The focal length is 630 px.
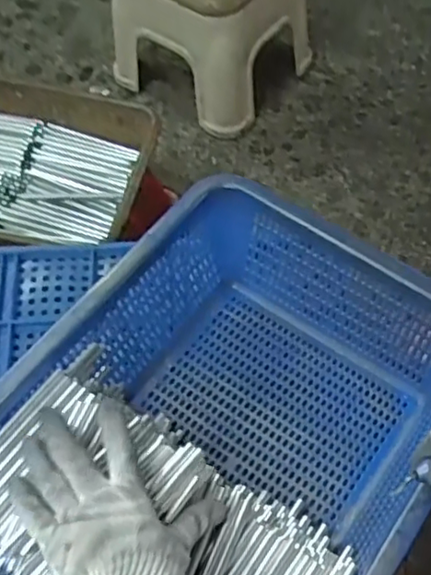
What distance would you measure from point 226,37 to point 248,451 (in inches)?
28.87

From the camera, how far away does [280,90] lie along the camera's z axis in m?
1.25

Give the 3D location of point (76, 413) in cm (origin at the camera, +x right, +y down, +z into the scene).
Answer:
(-11.4, 10.6, 52.9)

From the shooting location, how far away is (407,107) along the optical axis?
3.933 ft

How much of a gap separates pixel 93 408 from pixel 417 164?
2.706 feet

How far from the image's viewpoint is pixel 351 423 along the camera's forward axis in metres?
0.63

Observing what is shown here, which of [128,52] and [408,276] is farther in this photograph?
[128,52]

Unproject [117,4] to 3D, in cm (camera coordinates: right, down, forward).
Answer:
(-16.1, -47.5, 118.2)

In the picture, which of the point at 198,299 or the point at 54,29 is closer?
the point at 198,299

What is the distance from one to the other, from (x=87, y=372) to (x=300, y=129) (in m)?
0.75

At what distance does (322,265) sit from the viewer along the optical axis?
0.64 meters

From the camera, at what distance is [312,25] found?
138.0 cm

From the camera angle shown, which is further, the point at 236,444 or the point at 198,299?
the point at 198,299

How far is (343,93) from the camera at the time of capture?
4.073 ft

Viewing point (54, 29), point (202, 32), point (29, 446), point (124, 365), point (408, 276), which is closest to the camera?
point (29, 446)

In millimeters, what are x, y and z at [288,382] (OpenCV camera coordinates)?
(78, 102, 659)

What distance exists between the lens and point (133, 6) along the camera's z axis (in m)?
1.16

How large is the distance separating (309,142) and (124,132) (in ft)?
1.16

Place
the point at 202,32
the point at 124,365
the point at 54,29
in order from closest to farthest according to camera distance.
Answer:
the point at 124,365 → the point at 202,32 → the point at 54,29

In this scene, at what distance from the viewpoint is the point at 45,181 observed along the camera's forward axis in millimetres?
974

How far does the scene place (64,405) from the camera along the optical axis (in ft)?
1.78

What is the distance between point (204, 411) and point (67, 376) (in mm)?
149

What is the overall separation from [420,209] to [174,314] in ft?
1.88
